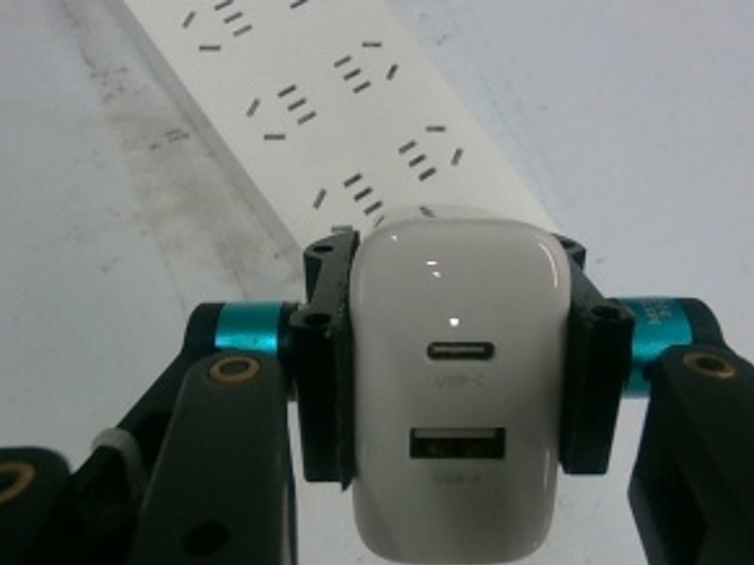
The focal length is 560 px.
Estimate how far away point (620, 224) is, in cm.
25.5
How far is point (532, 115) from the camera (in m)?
0.259
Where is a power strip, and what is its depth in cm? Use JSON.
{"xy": [307, 84], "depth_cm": 21.0}
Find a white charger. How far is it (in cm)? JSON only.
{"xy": [459, 276], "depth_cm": 9.1}
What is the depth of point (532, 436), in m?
0.095
